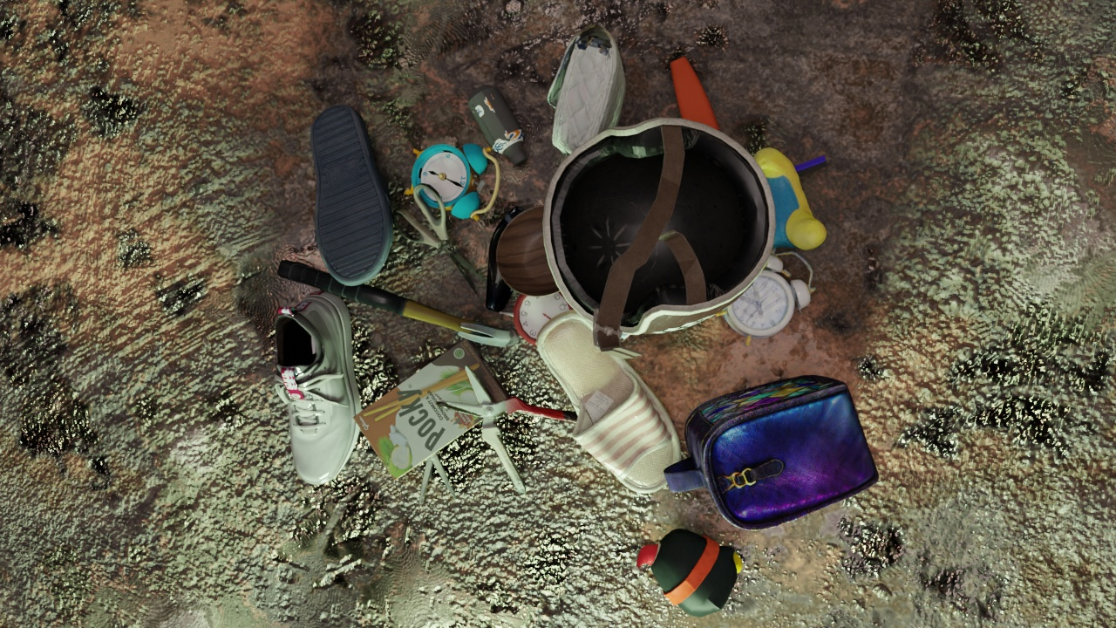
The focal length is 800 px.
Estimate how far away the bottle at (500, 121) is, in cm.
104.4
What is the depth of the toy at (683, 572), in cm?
99.7
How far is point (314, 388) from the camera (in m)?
1.010
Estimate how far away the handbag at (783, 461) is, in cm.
93.2
